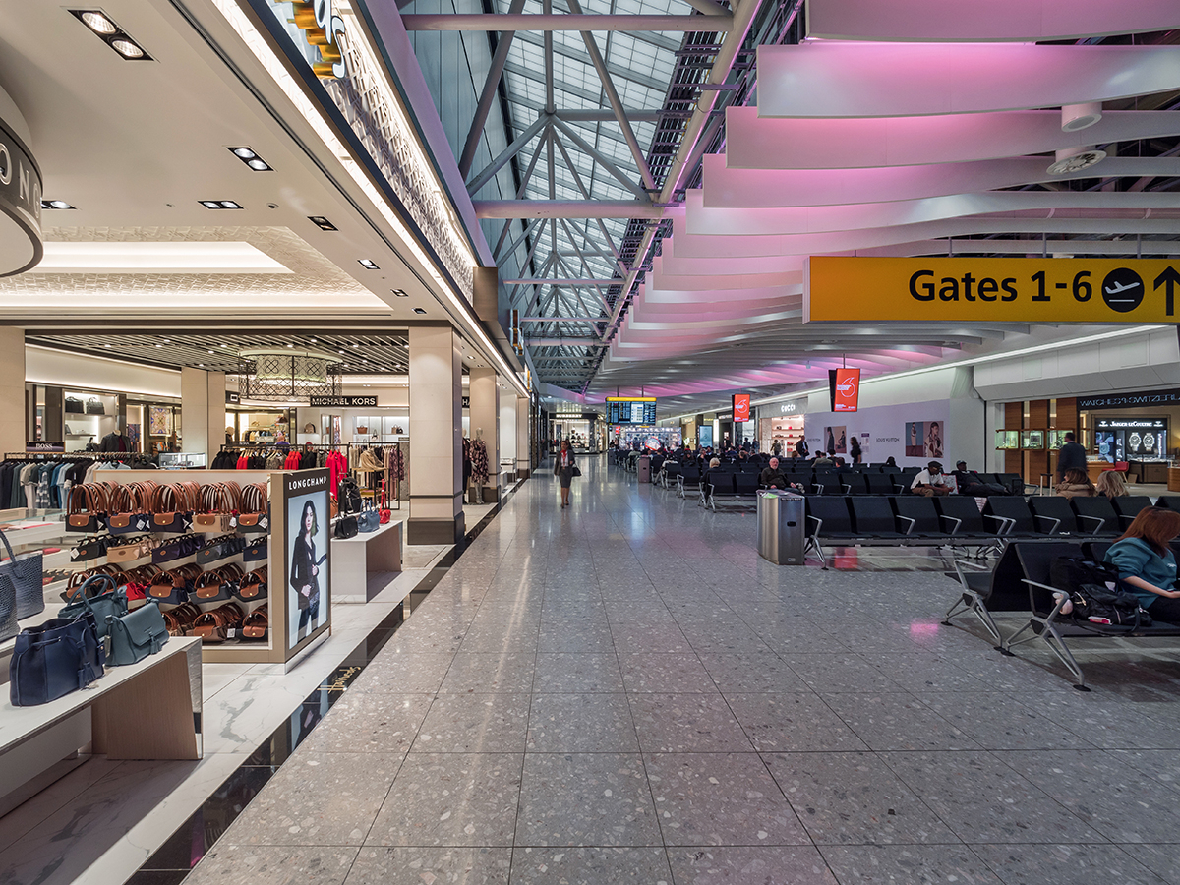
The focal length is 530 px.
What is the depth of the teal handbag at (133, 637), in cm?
260.2
